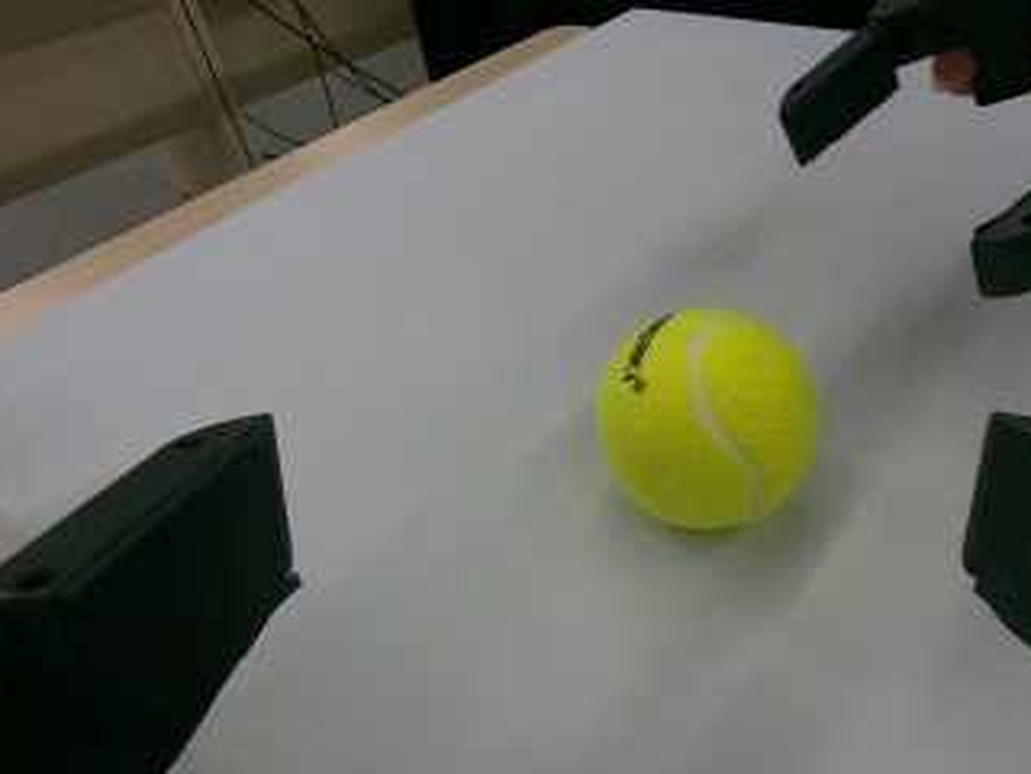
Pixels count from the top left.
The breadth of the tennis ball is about 0.063 metres.
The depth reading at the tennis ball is 0.188 metres.
